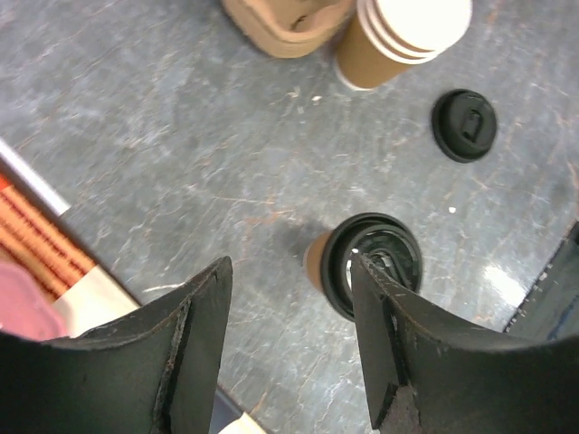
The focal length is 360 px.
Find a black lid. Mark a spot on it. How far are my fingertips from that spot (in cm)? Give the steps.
Where the fingertips would meet: pixel (290, 262), depth ≈ 14.9 cm
Black lid: pixel (463, 115), depth ≈ 40.5 cm
Forward = object depth − fingertip depth = 40.5 − 14.9 = 25.6 cm
Right of the fingertips ≈ 19.6 cm
Down from the fingertips ≈ -13.7 cm
Total distance = √(forward² + right² + down²) = √(25.6² + 19.6² + (-13.7)²) = 35.0 cm
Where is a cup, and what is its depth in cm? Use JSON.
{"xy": [389, 38], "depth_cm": 28.4}
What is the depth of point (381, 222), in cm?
27.5
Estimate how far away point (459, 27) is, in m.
0.29
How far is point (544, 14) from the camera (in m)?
0.48
